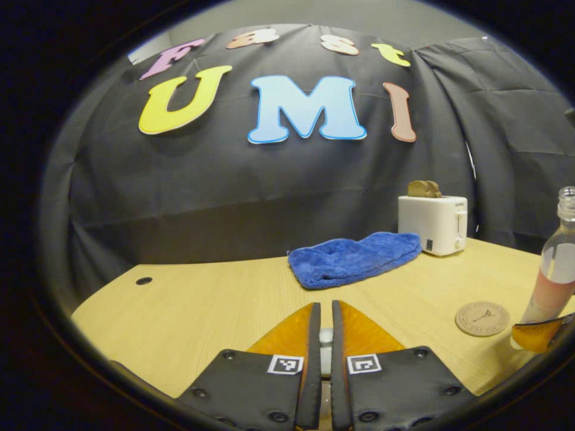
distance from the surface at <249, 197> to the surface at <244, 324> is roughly 38.3 cm
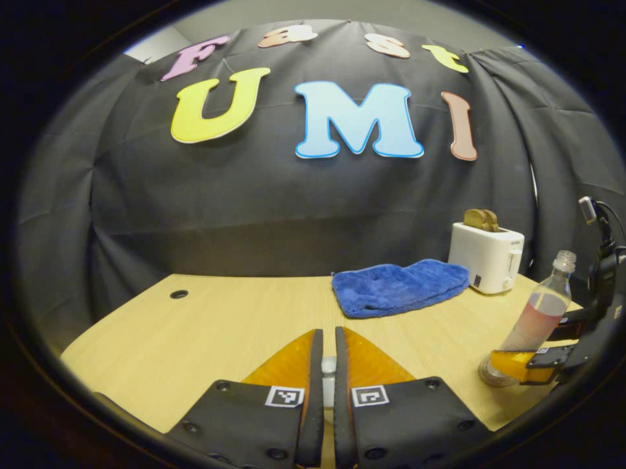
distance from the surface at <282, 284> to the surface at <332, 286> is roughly 15.5 cm
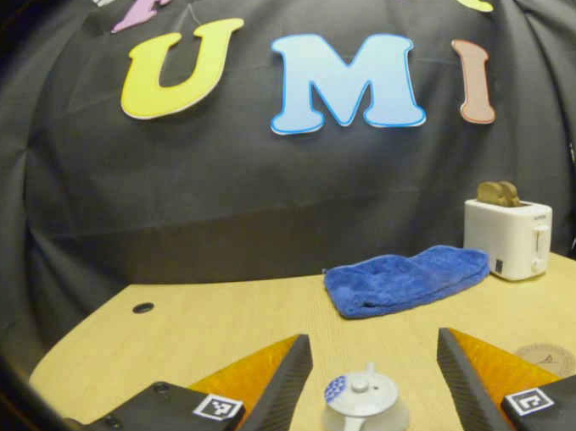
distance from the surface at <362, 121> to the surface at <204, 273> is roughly 57.9 cm
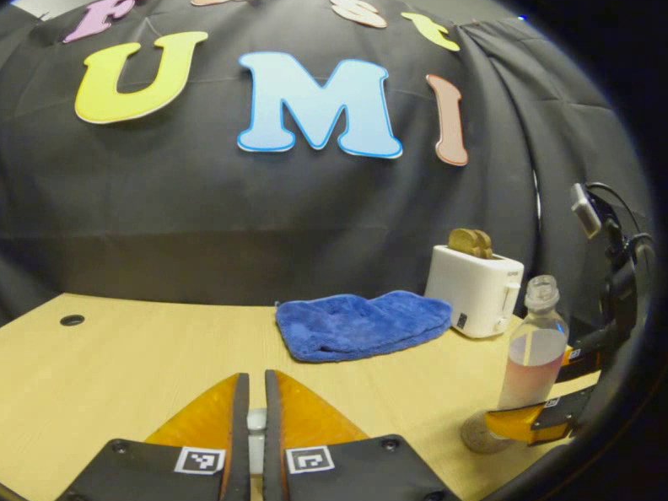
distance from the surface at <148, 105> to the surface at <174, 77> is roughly 9.7 cm
